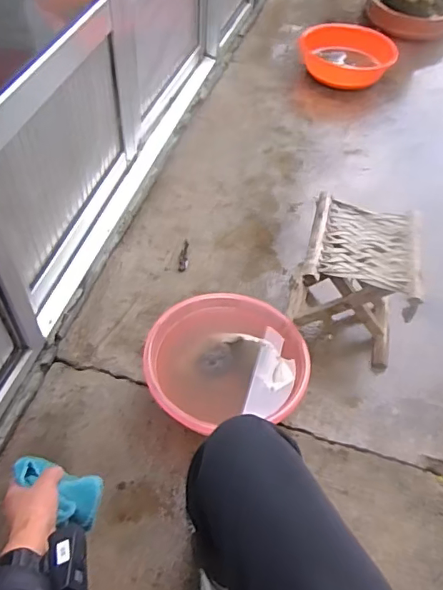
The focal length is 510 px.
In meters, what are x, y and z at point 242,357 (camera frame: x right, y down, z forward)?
(0.044, 0.132, 1.066)

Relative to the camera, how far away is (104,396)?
1111 mm

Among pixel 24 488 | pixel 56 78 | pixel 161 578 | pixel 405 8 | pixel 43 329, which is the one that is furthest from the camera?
pixel 405 8

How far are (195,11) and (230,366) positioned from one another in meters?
1.241

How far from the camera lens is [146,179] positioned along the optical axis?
1482mm

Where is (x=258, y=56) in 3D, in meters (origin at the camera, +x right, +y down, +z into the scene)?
(0.140, -0.909, 1.971)

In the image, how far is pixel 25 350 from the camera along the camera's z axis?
1073mm

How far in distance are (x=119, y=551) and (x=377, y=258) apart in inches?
30.25

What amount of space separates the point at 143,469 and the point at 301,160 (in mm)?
1071

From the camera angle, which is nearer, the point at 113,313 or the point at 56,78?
the point at 56,78

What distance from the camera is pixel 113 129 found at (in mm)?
1348

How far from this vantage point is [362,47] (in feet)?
6.311

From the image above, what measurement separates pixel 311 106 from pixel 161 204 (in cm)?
74.3

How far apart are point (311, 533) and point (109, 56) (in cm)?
113.0

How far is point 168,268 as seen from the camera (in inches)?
51.80

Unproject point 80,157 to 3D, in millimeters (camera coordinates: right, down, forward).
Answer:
(-336, -326, 1219)

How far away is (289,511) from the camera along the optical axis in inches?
19.84

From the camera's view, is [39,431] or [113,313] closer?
[39,431]

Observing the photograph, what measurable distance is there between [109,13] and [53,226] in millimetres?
498

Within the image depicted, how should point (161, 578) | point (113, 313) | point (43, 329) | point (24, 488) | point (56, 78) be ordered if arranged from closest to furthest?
1. point (24, 488)
2. point (161, 578)
3. point (56, 78)
4. point (43, 329)
5. point (113, 313)

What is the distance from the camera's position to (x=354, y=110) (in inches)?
71.91

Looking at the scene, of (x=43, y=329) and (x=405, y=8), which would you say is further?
(x=405, y=8)

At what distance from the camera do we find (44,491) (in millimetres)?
575
